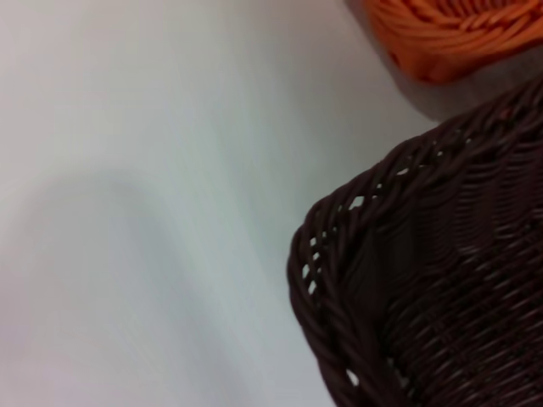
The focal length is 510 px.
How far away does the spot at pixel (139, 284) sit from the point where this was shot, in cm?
27.0
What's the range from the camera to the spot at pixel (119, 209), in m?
0.277
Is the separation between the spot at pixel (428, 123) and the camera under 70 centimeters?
Yes.
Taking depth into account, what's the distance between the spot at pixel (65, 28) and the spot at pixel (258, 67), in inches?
4.4
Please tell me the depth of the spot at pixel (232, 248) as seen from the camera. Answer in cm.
27.2
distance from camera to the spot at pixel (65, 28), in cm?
29.8
